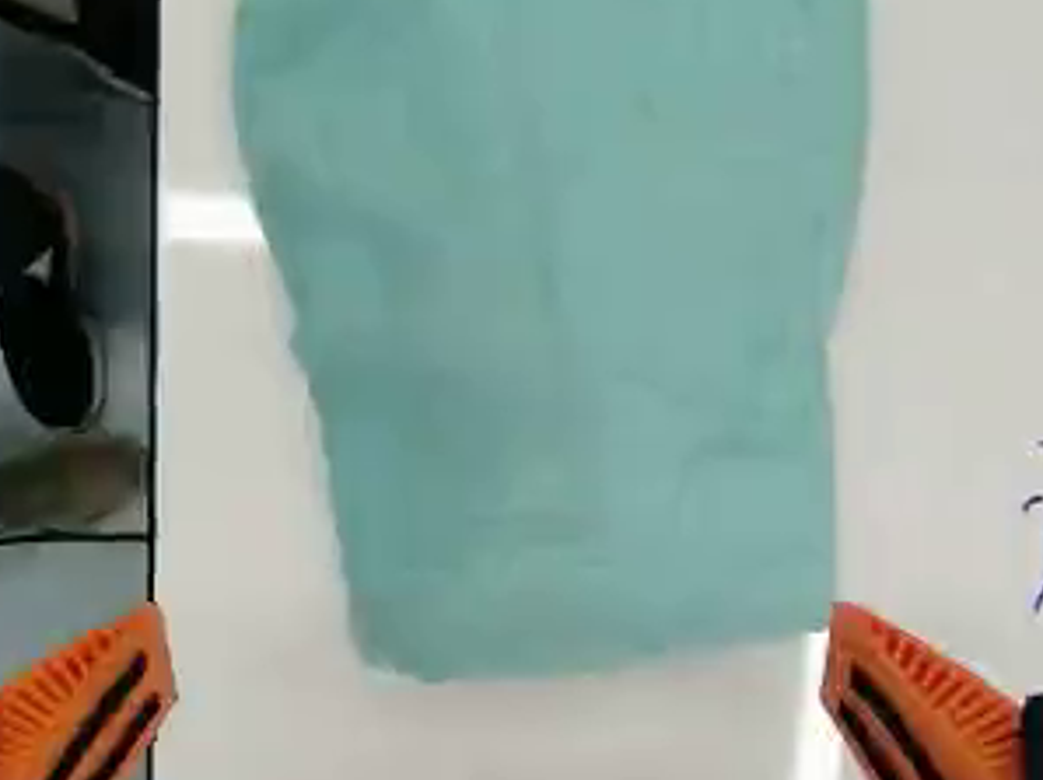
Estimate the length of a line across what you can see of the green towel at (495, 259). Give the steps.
Actual size: about 17.4 cm
Opposite edges: (271, 243), (837, 284)
Apparent size = sqrt((837 - 271)^2 + (284 - 243)^2) = 567 px
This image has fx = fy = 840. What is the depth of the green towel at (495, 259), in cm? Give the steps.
Depth = focal length * actual size / apparent size = 840 * 17.4 / 567 = 25.8 cm
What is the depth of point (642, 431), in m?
0.26
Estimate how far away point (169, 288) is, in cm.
26.1
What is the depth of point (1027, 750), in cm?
12.0
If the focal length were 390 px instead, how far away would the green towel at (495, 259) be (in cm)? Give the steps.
Depth = focal length * actual size / apparent size = 390 * 17.4 / 567 = 12.0 cm
